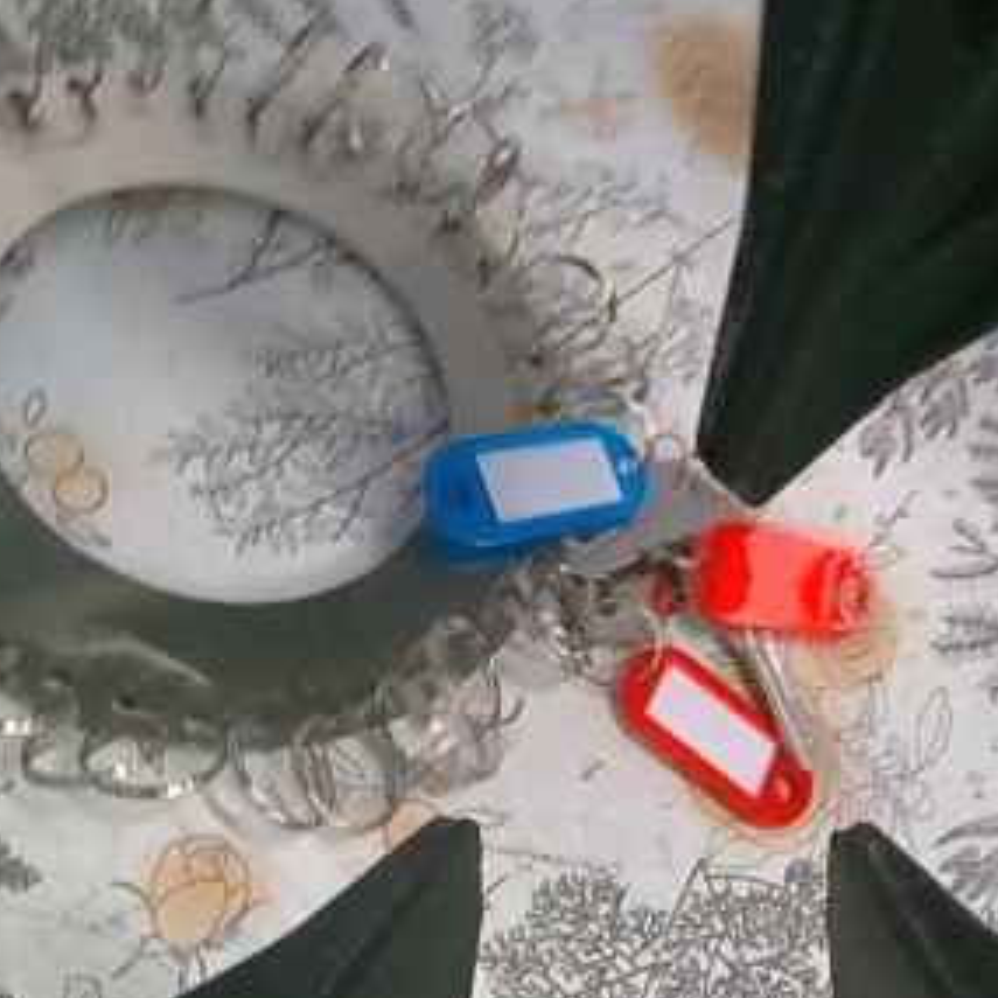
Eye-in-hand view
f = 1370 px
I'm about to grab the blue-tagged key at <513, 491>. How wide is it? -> 2.3 centimetres
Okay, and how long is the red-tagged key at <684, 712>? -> 4.9 centimetres
